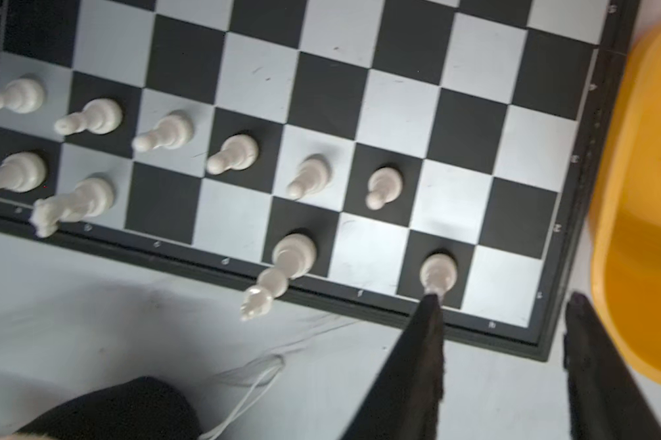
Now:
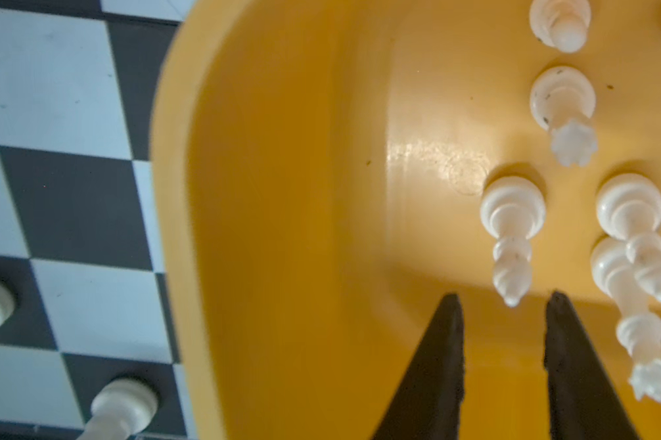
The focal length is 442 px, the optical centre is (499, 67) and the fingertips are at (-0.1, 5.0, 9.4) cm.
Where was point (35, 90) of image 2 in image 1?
[476, 60]
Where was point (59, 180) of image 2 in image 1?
[464, 111]
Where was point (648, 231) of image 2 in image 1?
out of view
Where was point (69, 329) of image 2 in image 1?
[422, 212]
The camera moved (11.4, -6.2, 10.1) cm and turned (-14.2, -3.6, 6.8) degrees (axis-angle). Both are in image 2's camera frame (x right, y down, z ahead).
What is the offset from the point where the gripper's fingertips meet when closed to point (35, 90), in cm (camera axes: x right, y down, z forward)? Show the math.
Match in image 1: (476, 60)
Lens distortion: small
Corrected for the turn = (476, 60) rotated by (14.2, 3.6, -6.8) degrees = (496, -51)
Parallax in x = 496 - 35 = 461 px
Pixels from centre = 496 - 499 = -3 px
Depth = (focal length × move right - pixels from centre × move ahead) / parallax = (442 × 11.4 - (-3) × 10.1) / 461 = (5038.8 - (-30.3)) / 461 = 5069.1 / 461 = 11.0 cm
Right of the camera = (x - centre x) × depth / focal length = (35 - 499) × 11.0 / 442 = -11.5 cm
Down from the camera = (y - centre y) × depth / focal length = (90 - 67) × 11.0 / 442 = 0.6 cm
From the fingertips = (right, down, depth) - fingertips = (-11.5, 0.6, 11.0) - (-0.1, 5.0, 9.4) = (-11.4, -4.4, 1.6) cm
Between the fingers? no
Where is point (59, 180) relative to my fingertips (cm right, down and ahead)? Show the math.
Match in image 1: (464, 111)
Lens distortion: small
Corrected for the turn = (464, 111) rotated by (14.2, 3.6, -6.8) degrees = (491, 3)
Parallax in x = 491 - 59 = 432 px
Pixels from centre = 491 - 499 = -8 px
Depth = (focal length × move right - pixels from centre × move ahead) / parallax = (442 × 11.4 - (-8) × 10.1) / 432 = (5038.8 - (-80.8)) / 432 = 5119.6 / 432 = 11.9 cm
Right of the camera ≈ -11.9 cm
Down from the camera ≈ 2.9 cm
From the fingertips = (right, down, depth) - fingertips = (-11.9, 2.9, 11.9) - (-0.1, 5.0, 9.4) = (-11.8, -2.1, 2.5) cm
Between the fingers? no
